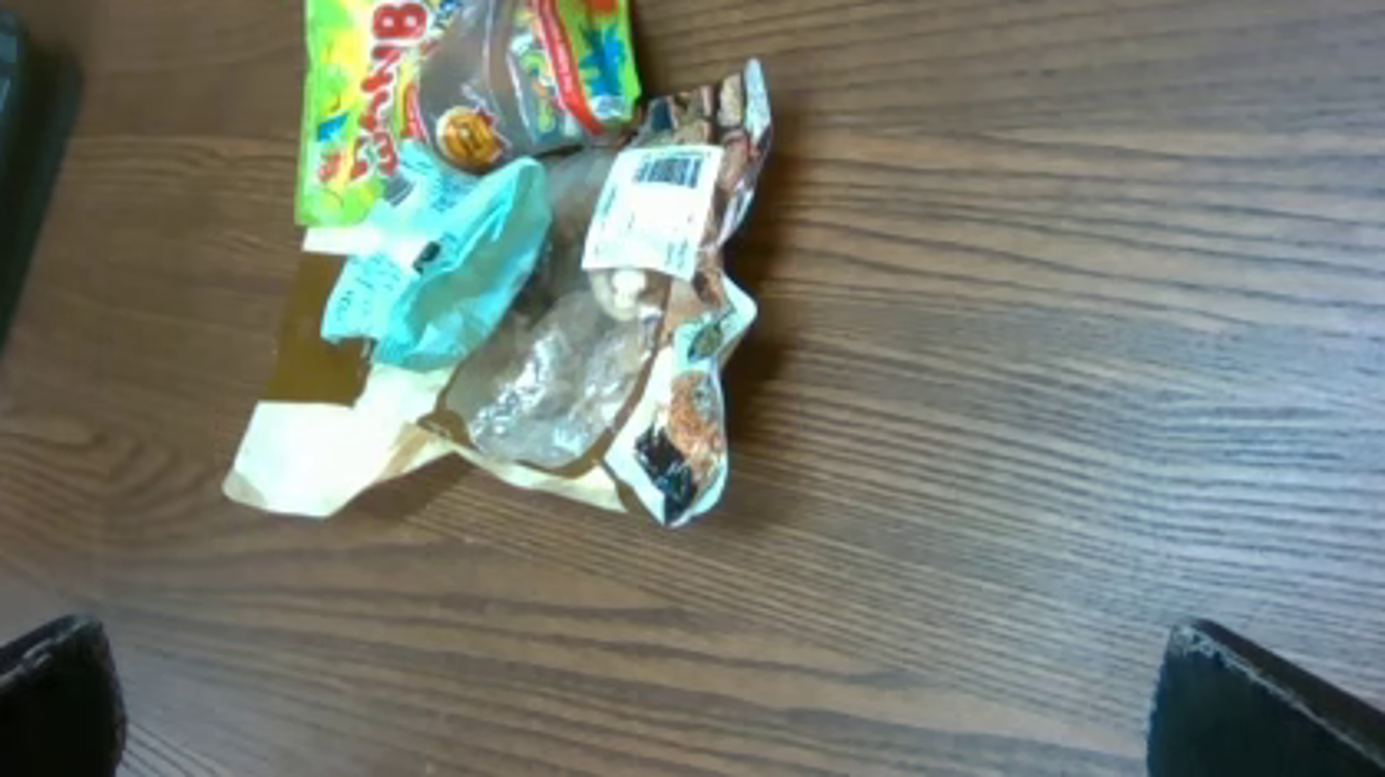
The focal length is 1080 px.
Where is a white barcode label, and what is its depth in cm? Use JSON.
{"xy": [649, 209], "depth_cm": 35.1}
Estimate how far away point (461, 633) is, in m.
0.397
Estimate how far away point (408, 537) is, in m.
0.422
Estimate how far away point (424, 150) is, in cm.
41.6
